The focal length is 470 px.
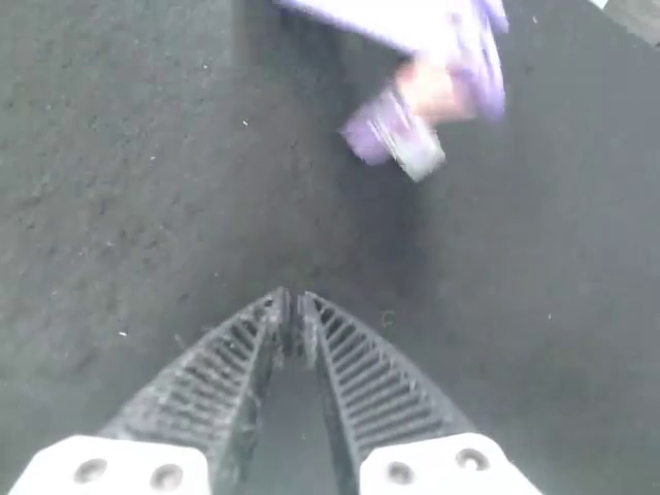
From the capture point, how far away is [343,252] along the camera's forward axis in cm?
27.6

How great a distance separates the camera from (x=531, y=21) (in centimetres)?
31.5

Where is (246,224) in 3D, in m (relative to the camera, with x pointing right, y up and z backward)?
(-0.045, 0.010, -0.275)

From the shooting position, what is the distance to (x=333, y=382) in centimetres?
9.9

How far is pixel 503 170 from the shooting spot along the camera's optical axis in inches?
11.54

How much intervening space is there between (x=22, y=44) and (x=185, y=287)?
17.8 centimetres

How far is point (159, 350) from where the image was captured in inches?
10.15

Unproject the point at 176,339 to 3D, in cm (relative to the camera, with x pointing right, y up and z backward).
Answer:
(-8.1, -5.4, -26.0)

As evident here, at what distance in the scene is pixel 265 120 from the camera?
28.7 cm

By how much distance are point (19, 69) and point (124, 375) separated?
192mm

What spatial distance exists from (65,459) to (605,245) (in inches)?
11.99

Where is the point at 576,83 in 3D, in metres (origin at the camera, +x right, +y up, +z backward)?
(0.166, 0.104, -0.309)

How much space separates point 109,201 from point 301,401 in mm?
157

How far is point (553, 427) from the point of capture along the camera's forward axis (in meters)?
0.266

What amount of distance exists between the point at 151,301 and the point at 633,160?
31.0 cm

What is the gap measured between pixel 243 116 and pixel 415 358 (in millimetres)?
177

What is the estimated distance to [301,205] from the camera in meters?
0.279

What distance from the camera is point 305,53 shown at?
0.978 ft
